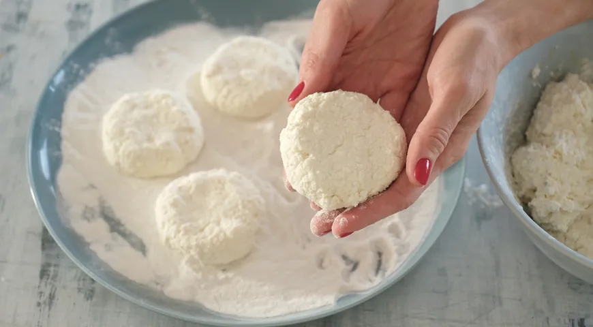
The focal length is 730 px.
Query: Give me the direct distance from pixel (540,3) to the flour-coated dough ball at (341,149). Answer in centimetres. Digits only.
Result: 17.8
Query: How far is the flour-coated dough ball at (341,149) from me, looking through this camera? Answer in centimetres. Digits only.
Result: 41.8
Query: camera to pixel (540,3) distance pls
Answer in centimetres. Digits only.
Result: 48.1
